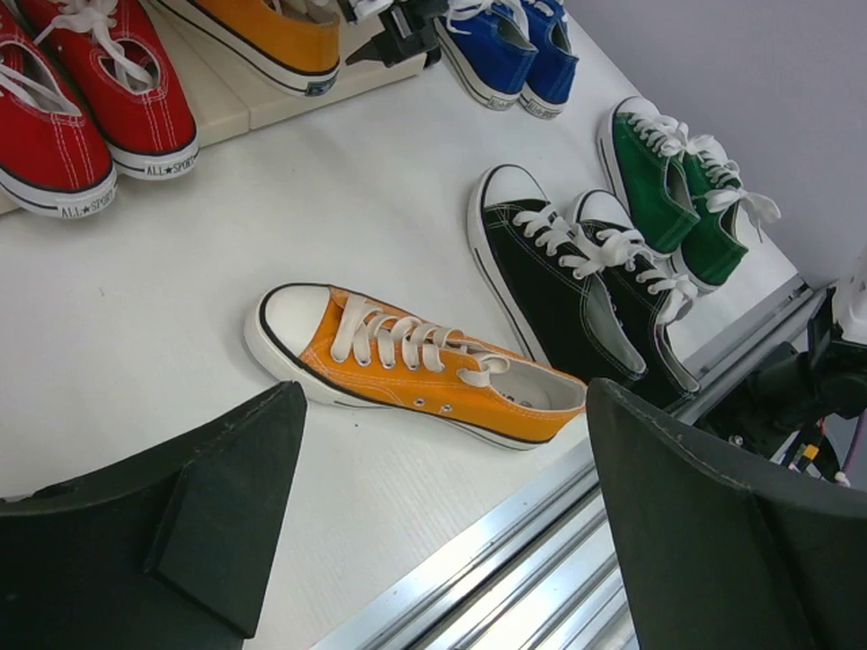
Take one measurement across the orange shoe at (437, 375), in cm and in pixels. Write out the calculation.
Physical size ~ 23.9 cm
Endpoints: (246, 321), (576, 415)
Size in the image = sqrt((576 - 246)**2 + (415 - 321)**2) = 343 px
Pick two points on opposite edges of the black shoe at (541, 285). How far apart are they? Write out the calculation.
Physical size ~ 8.5 cm
Endpoints: (502, 306), (588, 262)
Size in the image = sqrt((588 - 502)**2 + (306 - 262)**2) = 97 px
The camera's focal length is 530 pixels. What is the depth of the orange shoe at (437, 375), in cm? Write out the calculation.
Depth = focal length * physical size / size in the image = 530 * 23.9 / 343 = 36.9 cm
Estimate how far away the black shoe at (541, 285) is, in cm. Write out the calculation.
Depth = focal length * physical size / size in the image = 530 * 8.5 / 97 = 46.4 cm
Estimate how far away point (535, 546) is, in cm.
39.2
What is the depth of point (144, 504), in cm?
7.2
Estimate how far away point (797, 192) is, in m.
0.72
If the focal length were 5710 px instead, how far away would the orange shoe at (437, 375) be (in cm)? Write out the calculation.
Depth = focal length * physical size / size in the image = 5710 * 23.9 / 343 = 397.9 cm
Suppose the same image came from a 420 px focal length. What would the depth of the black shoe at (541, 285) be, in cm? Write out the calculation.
Depth = focal length * physical size / size in the image = 420 * 8.5 / 97 = 36.8 cm
